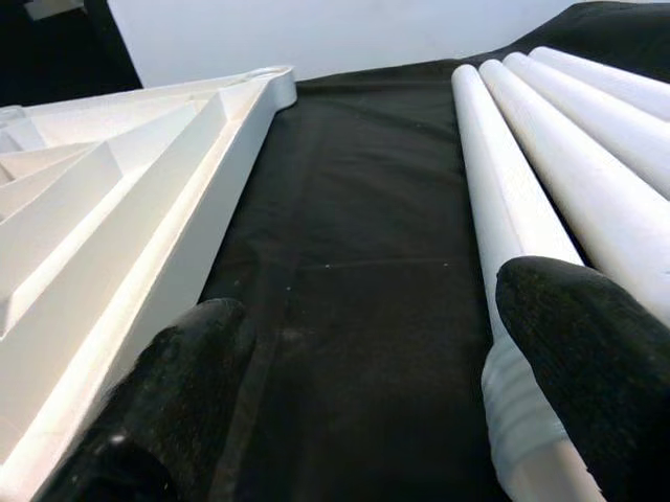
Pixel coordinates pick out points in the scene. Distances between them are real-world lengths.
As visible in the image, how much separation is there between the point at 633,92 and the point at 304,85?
338 millimetres

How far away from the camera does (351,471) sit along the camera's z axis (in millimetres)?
133

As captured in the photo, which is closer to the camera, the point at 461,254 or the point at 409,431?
the point at 409,431

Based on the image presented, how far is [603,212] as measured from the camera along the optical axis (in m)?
0.171

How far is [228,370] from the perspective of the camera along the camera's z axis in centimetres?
8.0

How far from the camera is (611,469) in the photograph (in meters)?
0.063

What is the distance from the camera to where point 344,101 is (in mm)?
451

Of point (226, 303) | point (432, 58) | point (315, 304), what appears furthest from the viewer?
point (432, 58)

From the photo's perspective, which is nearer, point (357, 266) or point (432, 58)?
point (357, 266)

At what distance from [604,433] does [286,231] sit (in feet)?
0.690

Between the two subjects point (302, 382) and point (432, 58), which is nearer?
point (302, 382)

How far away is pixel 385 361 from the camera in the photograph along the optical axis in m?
0.169

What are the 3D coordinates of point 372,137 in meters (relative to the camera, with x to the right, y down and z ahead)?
(0.031, -0.093, 0.365)

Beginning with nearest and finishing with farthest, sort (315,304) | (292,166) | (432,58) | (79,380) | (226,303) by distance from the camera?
(226,303)
(79,380)
(315,304)
(292,166)
(432,58)

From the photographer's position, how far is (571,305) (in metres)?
0.073

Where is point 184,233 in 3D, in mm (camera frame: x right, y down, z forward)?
(-71, -6, 199)

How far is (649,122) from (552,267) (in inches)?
7.22

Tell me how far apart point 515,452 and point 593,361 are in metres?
0.039

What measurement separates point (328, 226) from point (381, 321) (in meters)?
0.088

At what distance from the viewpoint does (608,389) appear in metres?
0.063

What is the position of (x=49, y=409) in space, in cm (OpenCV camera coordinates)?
(-8.8, 5.1, 13.1)

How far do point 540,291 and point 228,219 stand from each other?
20.3cm

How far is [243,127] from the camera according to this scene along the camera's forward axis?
0.308 metres
